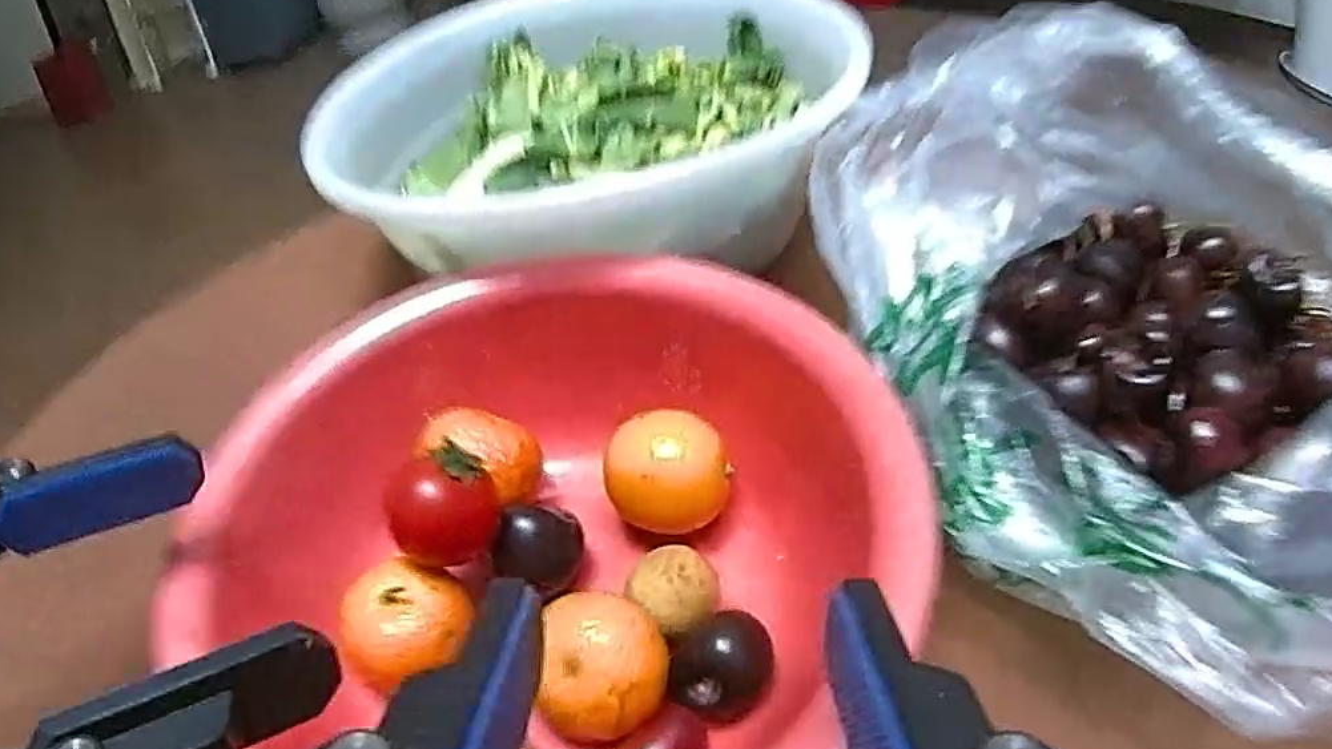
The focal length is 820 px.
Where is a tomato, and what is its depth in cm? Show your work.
Pixel: (445, 512)
Edges: (421, 457), (463, 562)
Span in pixels = √((463 − 421)² + (562 − 457)²) = 113 px
Real span ≈ 3.0 cm
Distance from the camera = focal length × real span ÷ span in pixels = 820 × 3.0 ÷ 113 = 21.8 cm
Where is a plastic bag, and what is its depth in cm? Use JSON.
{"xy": [1310, 625], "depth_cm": 14.4}
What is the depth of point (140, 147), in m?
1.933
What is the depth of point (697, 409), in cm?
25.1
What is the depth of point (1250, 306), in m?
0.233
